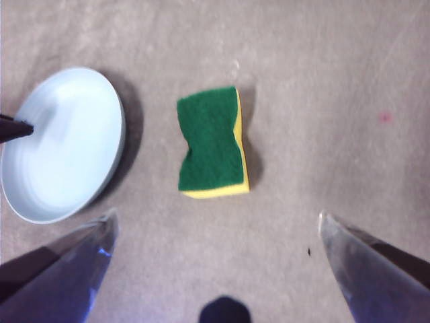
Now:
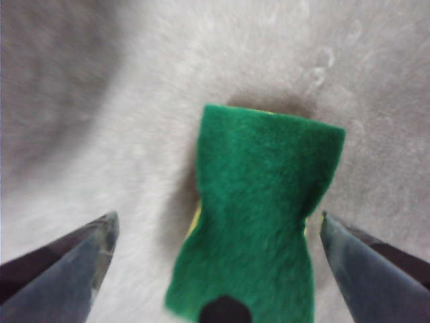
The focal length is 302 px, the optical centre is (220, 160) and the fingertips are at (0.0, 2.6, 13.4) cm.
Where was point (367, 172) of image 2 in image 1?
[268, 107]
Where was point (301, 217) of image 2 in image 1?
[229, 129]
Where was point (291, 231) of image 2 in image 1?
[227, 137]
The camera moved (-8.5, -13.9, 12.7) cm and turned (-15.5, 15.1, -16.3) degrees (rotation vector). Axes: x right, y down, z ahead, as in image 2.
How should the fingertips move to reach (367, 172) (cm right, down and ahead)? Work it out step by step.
Match in image 1: (268, 107)
Lens distortion: small
With the camera's turn undone = (268, 107) rotated by (15.5, -15.1, 16.3) degrees = (215, 24)
Parallax in x = 215 - 367 = -152 px
Pixels from centre = 215 - 220 = -5 px
Depth = (focal length * move right - pixels from centre * move ahead) / parallax = (302 * (-8.5) - (-5) * 12.7) / (-152) = (-2567 - (-63.5)) / (-152) = -2503.5 / (-152) = 16.5 cm
Right of the camera = (x - centre x) * depth / focal length = (367 - 220) * 16.5 / 302 = 8.0 cm
Down from the camera = (y - centre y) * depth / focal length = (172 - 160) * 16.5 / 302 = 0.7 cm
From the fingertips = (right, down, depth) - fingertips = (8.0, 0.7, 16.5) - (0.0, 2.6, 13.4) = (8.0, -1.9, 3.1) cm
If I closed now, would that point be between the fingertips? no
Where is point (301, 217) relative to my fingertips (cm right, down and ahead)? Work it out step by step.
Match in image 1: (229, 129)
Lens distortion: small
With the camera's turn undone = (229, 129) rotated by (15.5, -15.1, 16.3) degrees = (168, 33)
Parallax in y = 33 - 217 = -184 px
Pixels from centre = 33 - 160 = -127 px
Depth = (focal length * move down - pixels from centre * move ahead) / parallax = (302 * (-13.9) - (-127) * 12.7) / (-184) = (-4197.8 - (-1612.9)) / (-184) = -2584.9 / (-184) = 14.0 cm
Right of the camera = (x - centre x) * depth / focal length = (301 - 220) * 14.0 / 302 = 3.8 cm
Down from the camera = (y - centre y) * depth / focal length = (217 - 160) * 14.0 / 302 = 2.6 cm
From the fingertips = (right, down, depth) - fingertips = (3.8, 2.6, 14.0) - (0.0, 2.6, 13.4) = (3.8, 0.0, 0.6) cm
If I closed now, would that point be between the fingertips? maybe
